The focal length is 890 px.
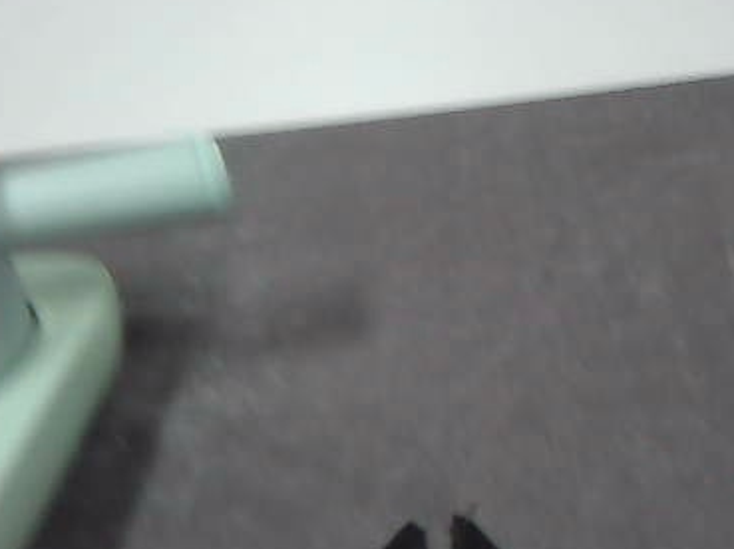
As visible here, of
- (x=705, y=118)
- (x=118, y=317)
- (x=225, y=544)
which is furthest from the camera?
(x=705, y=118)

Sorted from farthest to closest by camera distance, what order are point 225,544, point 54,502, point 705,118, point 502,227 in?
point 705,118 > point 502,227 > point 54,502 > point 225,544

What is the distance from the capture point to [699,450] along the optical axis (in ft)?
1.047

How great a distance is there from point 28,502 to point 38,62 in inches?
19.62

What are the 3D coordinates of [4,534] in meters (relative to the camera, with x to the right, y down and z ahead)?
(-0.108, 0.078, 0.274)

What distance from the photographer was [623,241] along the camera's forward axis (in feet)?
1.539

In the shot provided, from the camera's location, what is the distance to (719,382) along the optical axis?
35.2 cm

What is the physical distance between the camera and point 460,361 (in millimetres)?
392

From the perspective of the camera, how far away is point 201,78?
0.709 m

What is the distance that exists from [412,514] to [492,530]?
30 mm

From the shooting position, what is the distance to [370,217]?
0.539m

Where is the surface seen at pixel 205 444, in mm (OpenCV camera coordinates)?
(-65, 69, 365)

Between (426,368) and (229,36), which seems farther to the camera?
(229,36)

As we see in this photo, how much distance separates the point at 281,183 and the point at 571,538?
0.371 meters

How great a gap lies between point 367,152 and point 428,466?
342 millimetres

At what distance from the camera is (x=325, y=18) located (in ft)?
2.242

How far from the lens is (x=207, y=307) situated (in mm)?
467

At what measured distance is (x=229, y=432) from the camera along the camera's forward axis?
1.214 feet

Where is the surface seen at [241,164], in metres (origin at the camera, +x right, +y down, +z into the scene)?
(-0.088, -0.077, 0.648)

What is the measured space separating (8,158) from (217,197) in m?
0.457

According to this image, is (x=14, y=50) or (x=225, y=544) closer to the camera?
(x=225, y=544)

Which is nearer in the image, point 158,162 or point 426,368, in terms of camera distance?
point 158,162

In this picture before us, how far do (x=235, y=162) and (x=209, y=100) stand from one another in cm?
8.8
